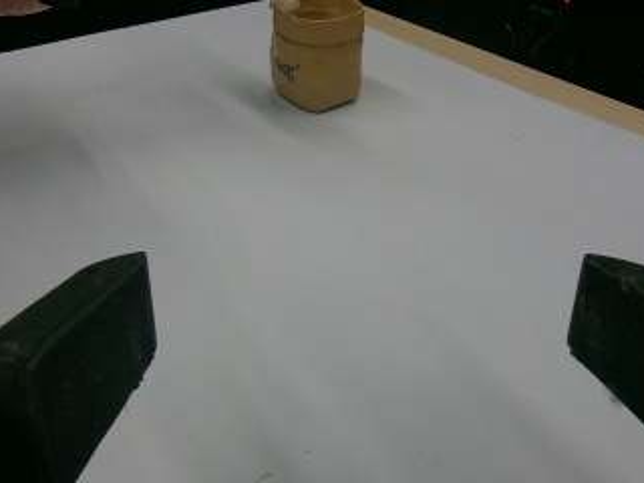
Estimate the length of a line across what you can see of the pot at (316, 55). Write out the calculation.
Actual size ≈ 7.5 cm
Edges: (270, 56), (361, 56)
Apparent size = 361 − 270 = 91 px
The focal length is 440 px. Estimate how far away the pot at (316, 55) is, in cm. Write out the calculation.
Distance = focal length × actual size ÷ apparent size = 440 × 7.5 ÷ 91 = 36.3 cm
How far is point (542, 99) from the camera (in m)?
0.391
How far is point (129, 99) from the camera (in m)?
0.394
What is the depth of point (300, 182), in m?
0.304
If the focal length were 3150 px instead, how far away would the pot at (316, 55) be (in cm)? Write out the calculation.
Distance = focal length × actual size ÷ apparent size = 3150 × 7.5 ÷ 91 = 259.6 cm
